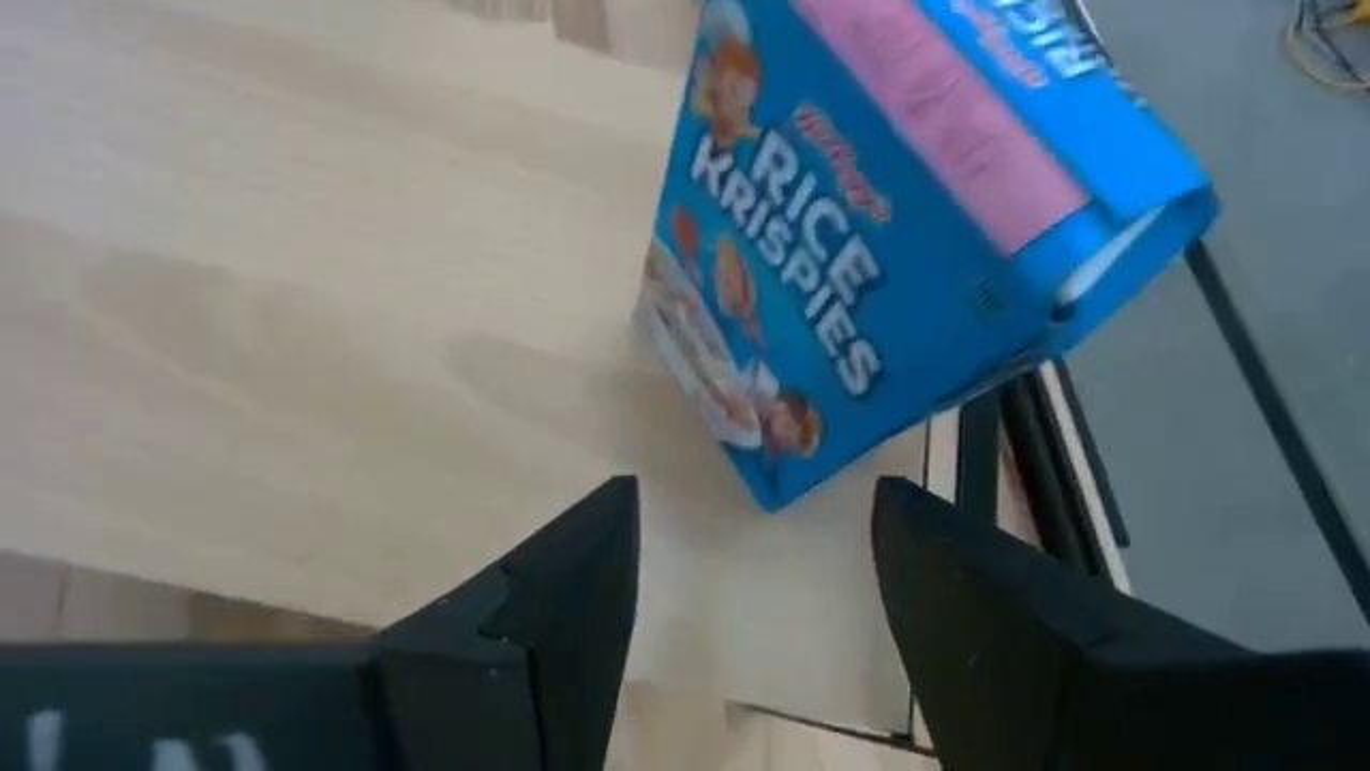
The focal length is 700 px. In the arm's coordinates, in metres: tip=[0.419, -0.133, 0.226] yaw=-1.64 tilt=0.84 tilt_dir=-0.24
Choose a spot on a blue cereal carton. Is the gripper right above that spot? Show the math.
Blue cereal carton: pixel (934, 193)
Where the gripper would land: (669, 597)
Error right in the image ≈ 0.015 m
Error up in the image ≈ 0.031 m
Image right, in the arm's axes = (cos(yaw), sin(yaw)) = (cos(-1.64), sin(-1.64)) = (-0.069, -0.998)
Image up, in the arm's axes = (-sin(yaw), cos(yaw)) = (0.998, -0.069)
Move = error right · image right + error up · image up = 0.015 · (-0.069, -0.998) + 0.031 · (0.998, -0.069) = (0.030, -0.017) m
Goal = tip + move = (0.419, -0.133) + (0.030, -0.017) = (0.449, -0.150) m
Length of the move = √(0.030² + (-0.017)²) = 0.034 m
Lined up (within 0.02 m)? 0.034 ≥ 0.02, so no
